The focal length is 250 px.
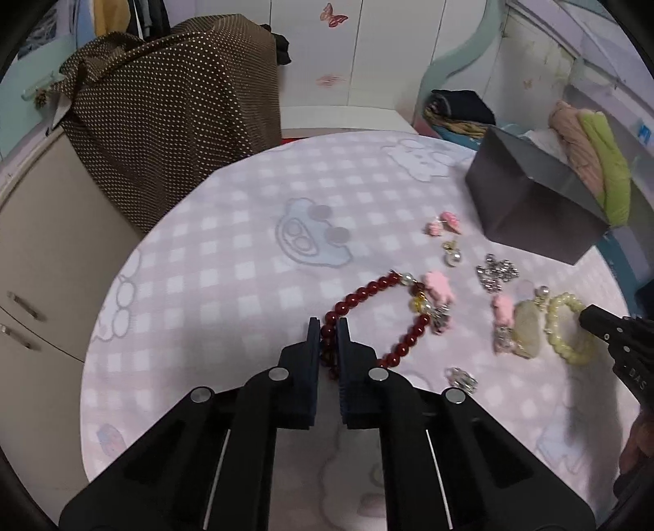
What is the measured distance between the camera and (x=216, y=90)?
0.365 metres

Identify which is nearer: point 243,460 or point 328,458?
point 243,460

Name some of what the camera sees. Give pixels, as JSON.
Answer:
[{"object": "dark red bead bracelet", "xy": [370, 292]}]

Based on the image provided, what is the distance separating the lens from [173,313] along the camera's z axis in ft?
0.419

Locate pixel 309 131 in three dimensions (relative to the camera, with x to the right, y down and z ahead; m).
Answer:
(-0.075, -0.536, 0.926)

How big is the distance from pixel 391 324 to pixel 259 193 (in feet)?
0.454

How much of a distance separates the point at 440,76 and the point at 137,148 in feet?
4.421

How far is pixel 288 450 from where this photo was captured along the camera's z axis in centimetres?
9.2

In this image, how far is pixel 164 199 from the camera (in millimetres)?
563

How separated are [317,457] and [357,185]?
19.3 cm

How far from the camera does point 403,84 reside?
1011mm

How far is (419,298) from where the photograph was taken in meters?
0.142

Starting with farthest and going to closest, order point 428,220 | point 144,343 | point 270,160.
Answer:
1. point 270,160
2. point 428,220
3. point 144,343

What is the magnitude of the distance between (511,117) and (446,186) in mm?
1627

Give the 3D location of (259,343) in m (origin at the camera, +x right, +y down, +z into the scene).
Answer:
(-0.036, 0.042, 0.124)

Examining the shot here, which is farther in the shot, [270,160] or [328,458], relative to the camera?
[270,160]

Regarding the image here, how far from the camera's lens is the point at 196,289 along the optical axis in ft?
0.453

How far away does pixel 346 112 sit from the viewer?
3.413ft
